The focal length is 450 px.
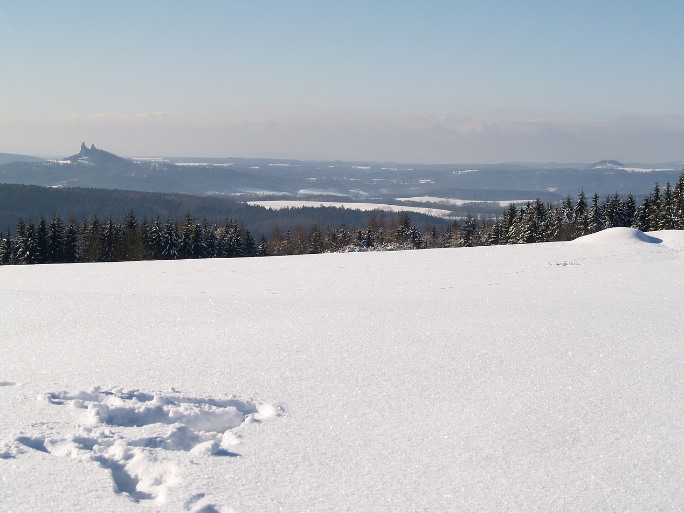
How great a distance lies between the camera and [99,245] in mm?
43856

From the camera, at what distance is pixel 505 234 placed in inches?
2040

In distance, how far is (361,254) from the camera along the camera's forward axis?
18264mm

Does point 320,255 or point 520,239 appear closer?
point 320,255

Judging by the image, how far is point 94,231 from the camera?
43450mm

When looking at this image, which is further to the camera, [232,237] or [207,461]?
[232,237]

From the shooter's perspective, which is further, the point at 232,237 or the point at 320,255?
the point at 232,237

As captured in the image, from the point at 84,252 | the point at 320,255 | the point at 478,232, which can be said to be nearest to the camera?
the point at 320,255

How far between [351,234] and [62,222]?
34.6 metres

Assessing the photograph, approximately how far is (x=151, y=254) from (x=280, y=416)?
42.2 m

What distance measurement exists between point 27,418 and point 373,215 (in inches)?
2688

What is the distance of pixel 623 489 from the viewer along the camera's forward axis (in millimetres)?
3034

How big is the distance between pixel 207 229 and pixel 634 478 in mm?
46828

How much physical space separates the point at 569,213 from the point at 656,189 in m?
8.98

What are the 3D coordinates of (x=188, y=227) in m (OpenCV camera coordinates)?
(-14.85, -2.85, 44.12)

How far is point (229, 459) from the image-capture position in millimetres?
3209

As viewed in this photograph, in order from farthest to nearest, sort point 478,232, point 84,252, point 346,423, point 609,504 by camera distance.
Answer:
point 478,232 → point 84,252 → point 346,423 → point 609,504

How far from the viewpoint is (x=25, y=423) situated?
3454mm

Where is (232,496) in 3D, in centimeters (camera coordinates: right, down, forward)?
(-68, 148, 282)

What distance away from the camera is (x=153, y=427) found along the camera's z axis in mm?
3608

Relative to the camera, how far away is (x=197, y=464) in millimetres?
3143

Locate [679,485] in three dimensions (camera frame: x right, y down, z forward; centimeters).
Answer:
(229, 155, 308)

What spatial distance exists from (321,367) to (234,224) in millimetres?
47741
